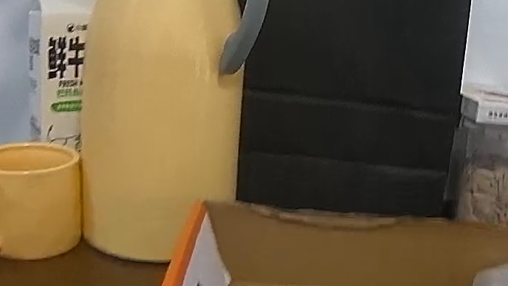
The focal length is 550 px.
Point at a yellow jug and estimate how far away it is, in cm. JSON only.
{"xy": [169, 40], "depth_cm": 40.4}
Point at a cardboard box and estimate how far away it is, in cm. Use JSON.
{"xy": [243, 260], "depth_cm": 40.7}
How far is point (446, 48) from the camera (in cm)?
55.0
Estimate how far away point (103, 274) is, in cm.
41.3
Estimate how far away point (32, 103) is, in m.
0.512
